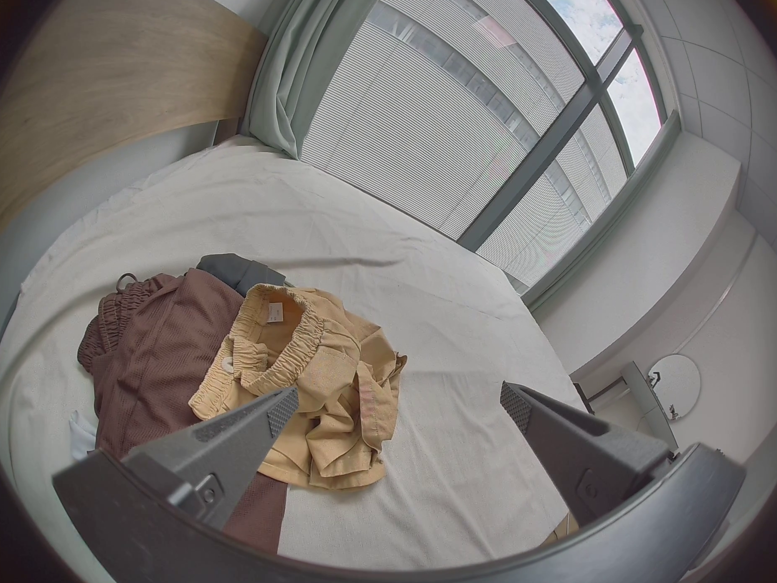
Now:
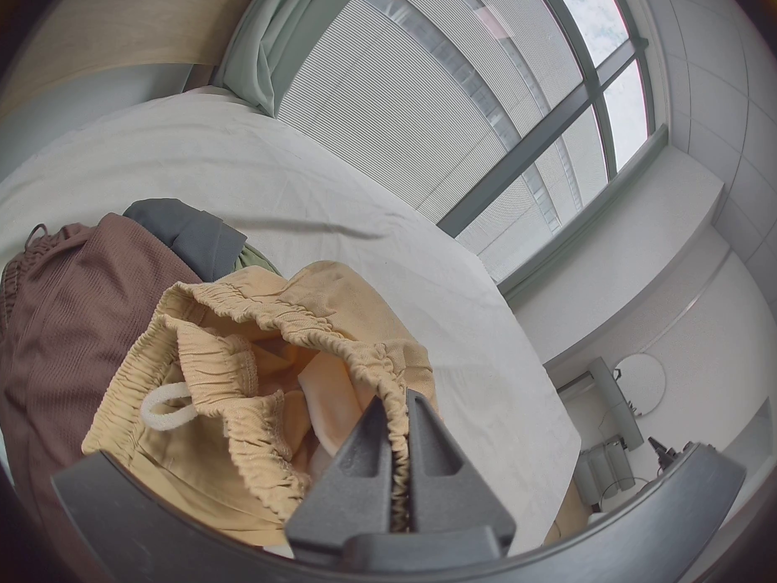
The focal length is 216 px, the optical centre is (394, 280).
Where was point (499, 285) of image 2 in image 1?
[528, 291]
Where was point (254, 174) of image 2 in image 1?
[286, 221]
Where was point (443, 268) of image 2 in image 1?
[457, 284]
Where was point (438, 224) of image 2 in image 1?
[459, 237]
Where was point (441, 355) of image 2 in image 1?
[444, 362]
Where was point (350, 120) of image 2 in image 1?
[365, 153]
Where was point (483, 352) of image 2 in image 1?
[492, 360]
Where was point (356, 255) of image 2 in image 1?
[371, 281]
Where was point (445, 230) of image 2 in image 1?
[464, 244]
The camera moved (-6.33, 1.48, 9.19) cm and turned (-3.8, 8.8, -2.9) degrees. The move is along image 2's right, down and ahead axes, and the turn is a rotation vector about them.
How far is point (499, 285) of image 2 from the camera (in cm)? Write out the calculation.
Match in image 1: (528, 291)
Lens distortion: too large to triangulate
Estimated depth ≈ 201.0 cm
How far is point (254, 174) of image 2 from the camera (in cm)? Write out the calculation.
Match in image 1: (286, 221)
Lens distortion: too large to triangulate
Estimated depth ≈ 38.1 cm
